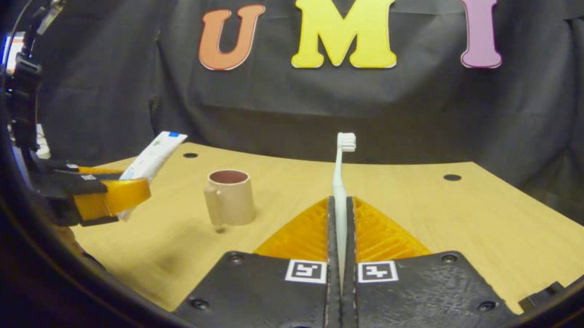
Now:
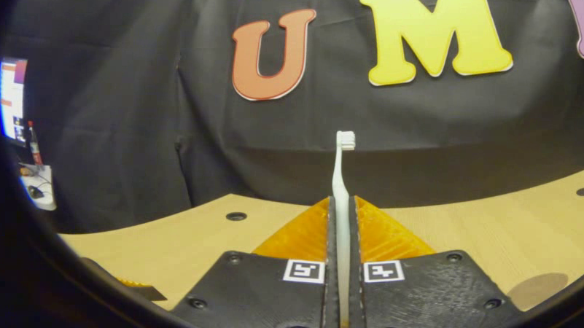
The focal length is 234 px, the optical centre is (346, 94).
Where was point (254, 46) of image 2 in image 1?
[218, 28]
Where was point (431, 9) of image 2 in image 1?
[343, 16]
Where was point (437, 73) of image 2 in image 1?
[337, 63]
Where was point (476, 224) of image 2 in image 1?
[345, 173]
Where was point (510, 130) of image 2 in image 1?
[385, 111]
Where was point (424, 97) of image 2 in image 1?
[327, 79]
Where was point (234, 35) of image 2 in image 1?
[204, 18]
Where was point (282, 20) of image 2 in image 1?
[240, 11]
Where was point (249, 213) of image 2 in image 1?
[199, 154]
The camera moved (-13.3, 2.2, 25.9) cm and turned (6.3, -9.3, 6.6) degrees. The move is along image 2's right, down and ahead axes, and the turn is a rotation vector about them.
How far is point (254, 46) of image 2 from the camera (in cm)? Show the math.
Same point in image 1: (218, 28)
Lens distortion: too large to triangulate
Estimated depth ≈ 73.7 cm
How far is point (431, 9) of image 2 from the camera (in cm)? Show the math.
Same point in image 1: (343, 16)
Lens distortion: too large to triangulate
Estimated depth ≈ 55.4 cm
